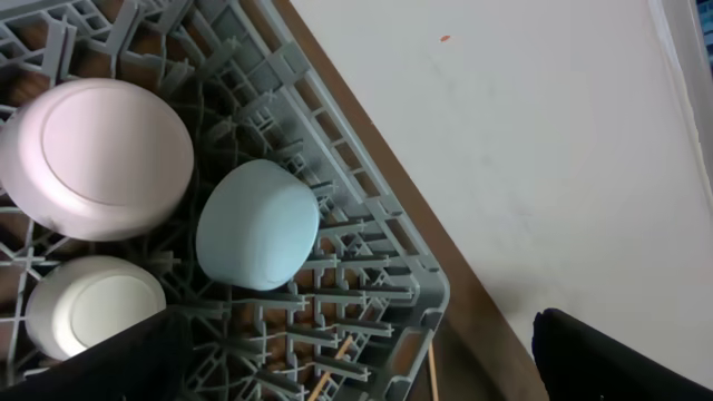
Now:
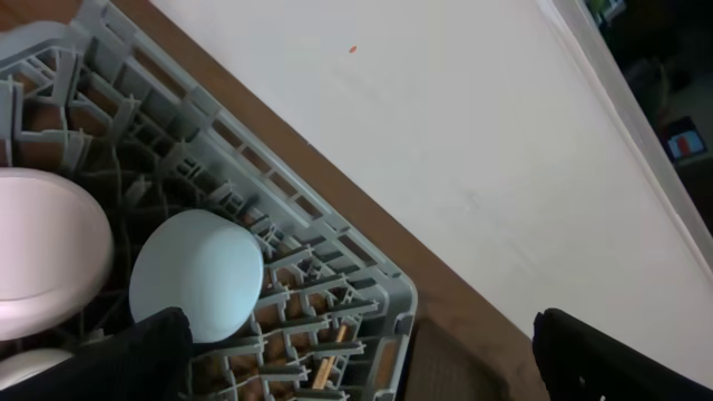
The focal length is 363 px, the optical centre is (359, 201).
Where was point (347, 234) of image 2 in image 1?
[397, 219]
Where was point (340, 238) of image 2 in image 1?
[388, 222]
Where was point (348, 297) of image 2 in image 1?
[379, 281]
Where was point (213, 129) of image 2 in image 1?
[294, 87]
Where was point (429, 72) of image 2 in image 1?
[517, 77]
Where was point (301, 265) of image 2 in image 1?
[343, 239]
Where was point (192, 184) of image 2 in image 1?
[262, 136]
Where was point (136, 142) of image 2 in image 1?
[221, 83]
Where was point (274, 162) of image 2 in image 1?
[347, 132]
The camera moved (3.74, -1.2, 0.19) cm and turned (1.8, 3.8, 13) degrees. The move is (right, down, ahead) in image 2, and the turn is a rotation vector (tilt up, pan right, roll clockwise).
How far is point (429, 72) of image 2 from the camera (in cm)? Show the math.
Match in image 1: (517, 77)
Lens distortion: small
Corrected for the turn = (517, 77) rotated by (-1.8, -3.8, -13) degrees = (459, 64)
Parallax in x = 459 - 429 = 30 px
Pixels from centre = 459 - 359 = 100 px
Depth = (focal length * move right - pixels from centre * move ahead) / parallax = (363 * 3.74 - 100 * 0.19) / 30 = (1357.62 - 19) / 30 = 1338.62 / 30 = 44.6 cm
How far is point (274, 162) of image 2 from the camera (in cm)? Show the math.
Match in image 1: (347, 132)
Lens distortion: small
Corrected for the turn = (347, 132) rotated by (-1.8, -3.8, -13) degrees = (309, 150)
Parallax in x = 309 - 274 = 35 px
Pixels from centre = 309 - 359 = -50 px
Depth = (focal length * move right - pixels from centre * move ahead) / parallax = (363 * 3.74 - (-50) * 0.19) / 35 = (1357.62 - (-9.5)) / 35 = 1367.12 / 35 = 39.1 cm
